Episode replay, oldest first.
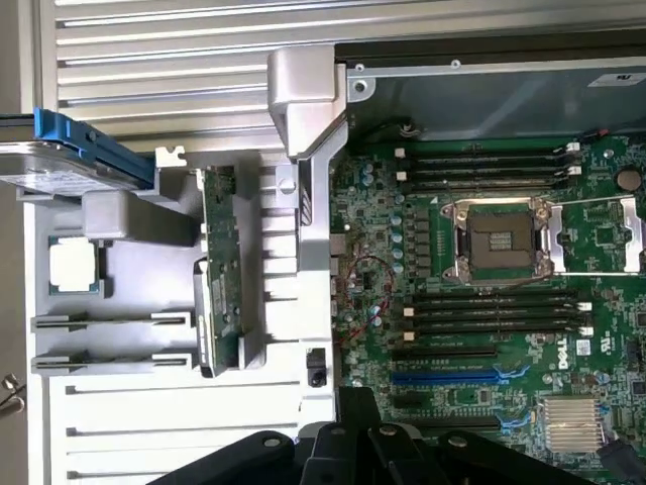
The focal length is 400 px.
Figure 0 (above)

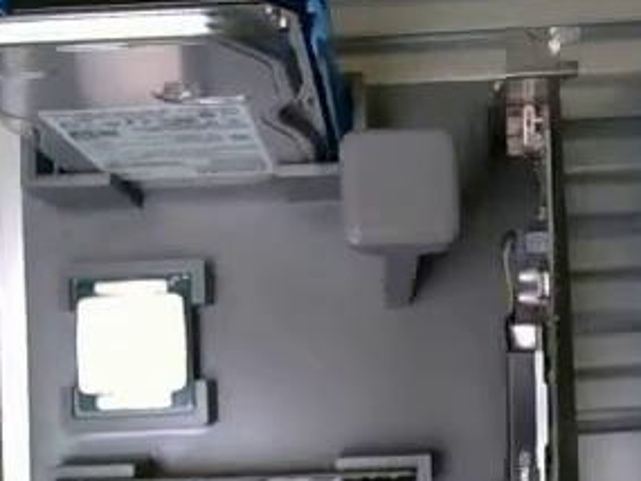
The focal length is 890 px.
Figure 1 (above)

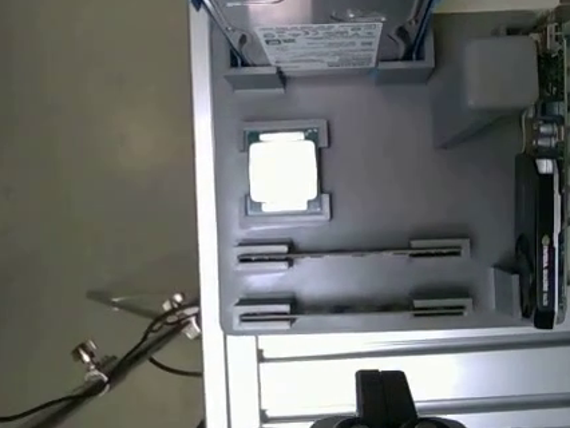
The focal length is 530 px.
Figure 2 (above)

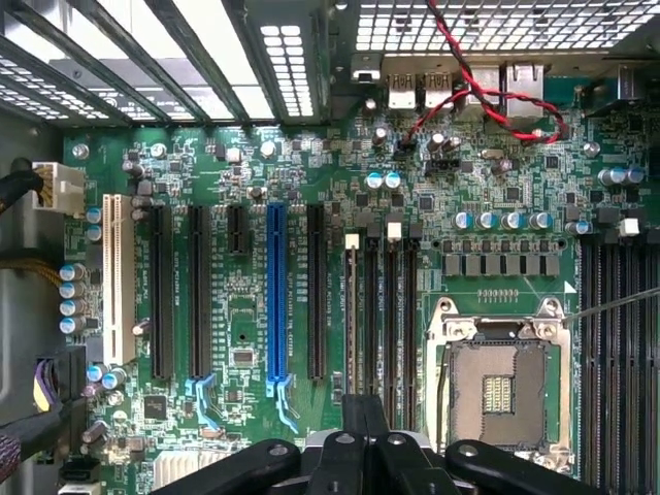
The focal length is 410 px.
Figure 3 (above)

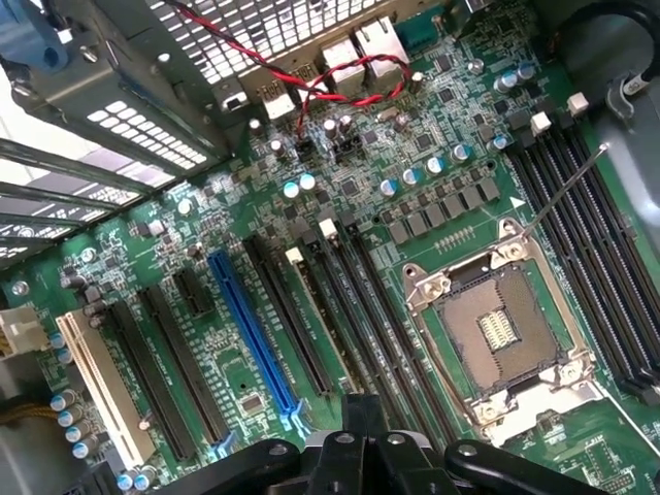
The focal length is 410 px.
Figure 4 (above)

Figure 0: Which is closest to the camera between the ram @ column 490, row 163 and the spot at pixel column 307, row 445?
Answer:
the spot at pixel column 307, row 445
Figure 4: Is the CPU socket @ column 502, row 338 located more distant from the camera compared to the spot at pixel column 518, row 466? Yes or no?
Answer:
yes
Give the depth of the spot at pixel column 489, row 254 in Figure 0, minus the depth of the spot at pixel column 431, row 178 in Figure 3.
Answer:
5.3 inches
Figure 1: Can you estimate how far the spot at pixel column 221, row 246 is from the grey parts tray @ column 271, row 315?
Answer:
1.4 inches
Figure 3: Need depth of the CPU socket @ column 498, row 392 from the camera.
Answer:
8.5 inches
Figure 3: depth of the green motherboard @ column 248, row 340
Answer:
8.6 inches
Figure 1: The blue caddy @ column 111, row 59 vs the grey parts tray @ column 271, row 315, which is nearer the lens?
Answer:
the blue caddy
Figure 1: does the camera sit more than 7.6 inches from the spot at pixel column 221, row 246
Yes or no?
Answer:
yes
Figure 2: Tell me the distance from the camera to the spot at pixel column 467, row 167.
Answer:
12.9 inches
